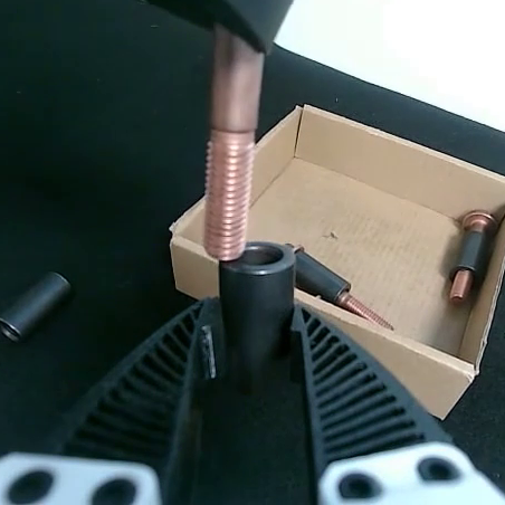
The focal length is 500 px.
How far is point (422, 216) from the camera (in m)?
0.35
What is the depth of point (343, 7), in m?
0.45
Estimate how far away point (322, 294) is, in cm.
26.9
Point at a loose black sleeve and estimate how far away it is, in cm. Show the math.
Position in the image: (31, 305)
Edge pixels: (23, 295), (45, 317)
Size in pixels = √((45 - 23)² + (317 - 295)²) = 31 px
Physical size ≈ 1.6 cm
Distance from the camera = focal length × physical size / size in pixels = 500 × 1.6 / 31 = 25.8 cm
